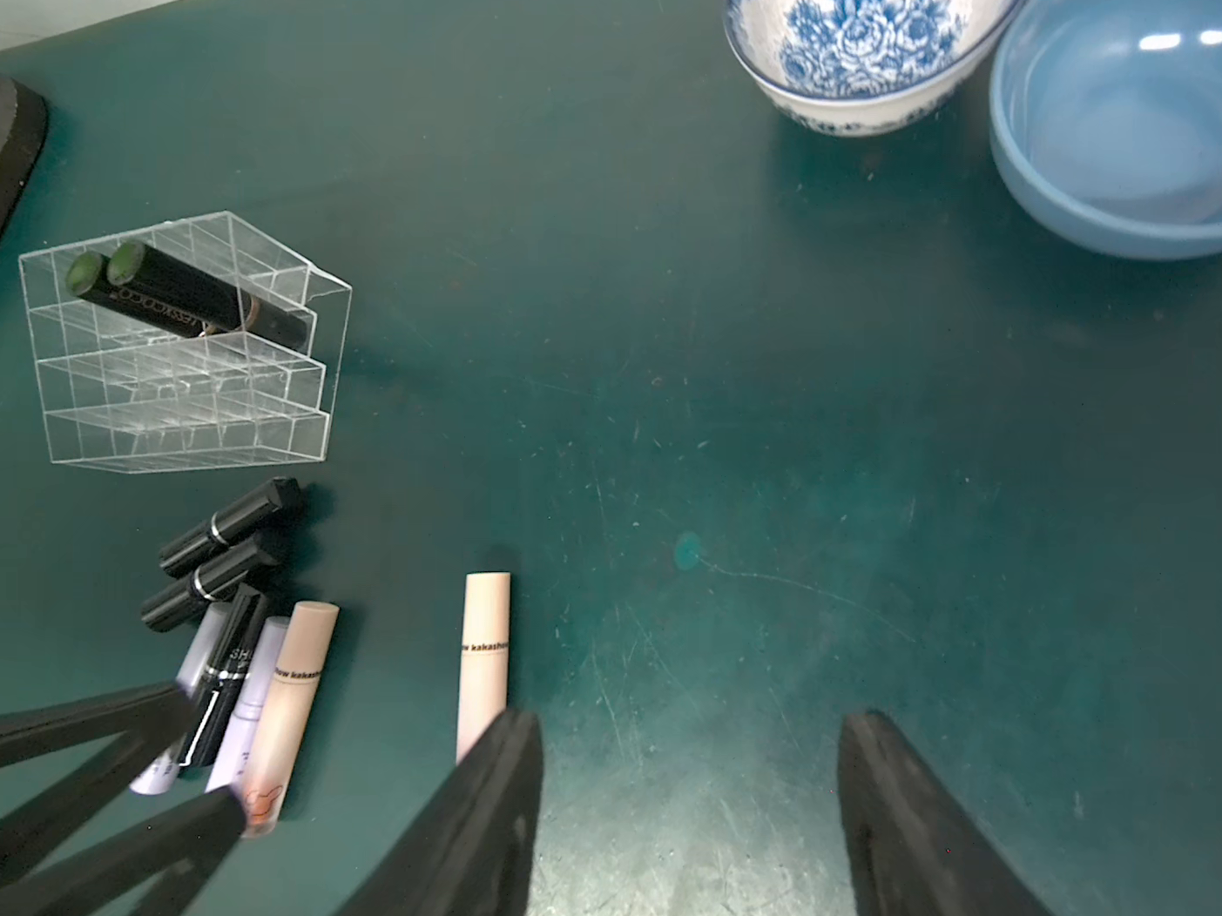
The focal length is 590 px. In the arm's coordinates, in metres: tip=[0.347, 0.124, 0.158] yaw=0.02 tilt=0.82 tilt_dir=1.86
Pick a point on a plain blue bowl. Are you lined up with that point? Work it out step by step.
Plain blue bowl: at (1201, 75)
Where the gripper would land if it went straight down: (780, 676)
Error right in the image ≈ 0.177 m
Error up in the image ≈ 0.213 m
Image right, in the arm's axes = (cos(yaw), sin(yaw)) = (cos(0.02), sin(0.02)) = (1.000, 0.020)
Image up, in the arm's axes = (-sin(yaw), cos(yaw)) = (-0.020, 1.000)
Move = error right · image right + error up · image up = 0.177 · (1.000, 0.020) + 0.213 · (-0.020, 1.000) = (0.173, 0.217) m
New position = tip + move = (0.347, 0.124) + (0.173, 0.217) = (0.520, 0.341) m
Length of the move = √(0.173² + 0.217²) = 0.278 m
Lined up (within 0.02 m)? 0.278 ≥ 0.02, so no
